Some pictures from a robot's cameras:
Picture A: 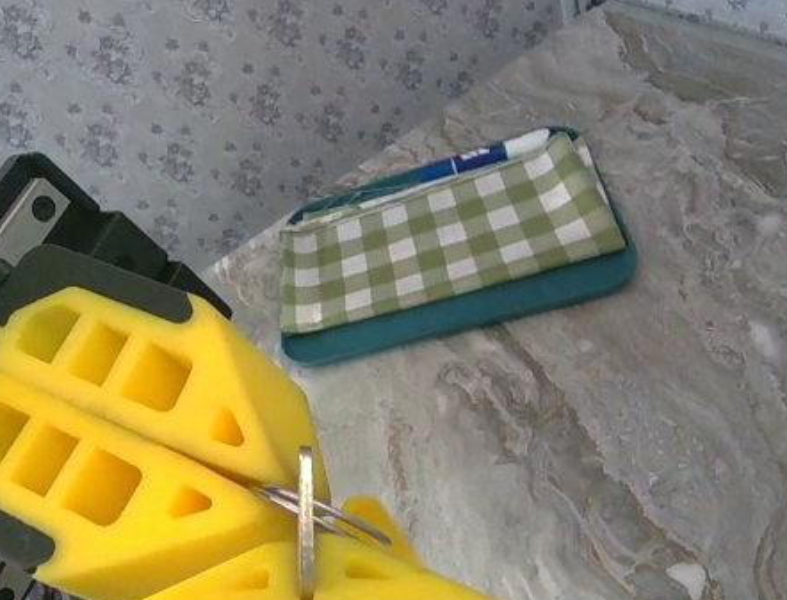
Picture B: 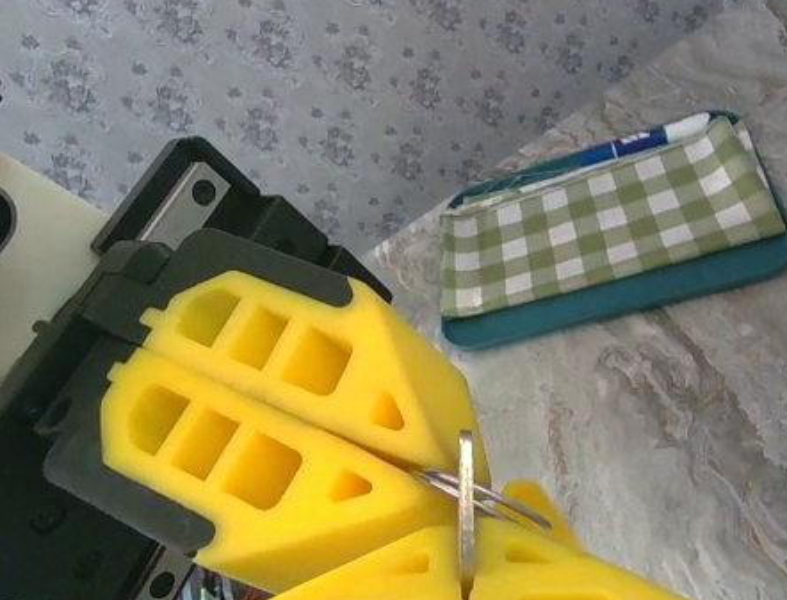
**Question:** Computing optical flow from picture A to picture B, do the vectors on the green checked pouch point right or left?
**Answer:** Right

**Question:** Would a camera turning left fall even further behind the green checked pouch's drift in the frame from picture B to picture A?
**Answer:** No

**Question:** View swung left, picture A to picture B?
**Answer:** Yes

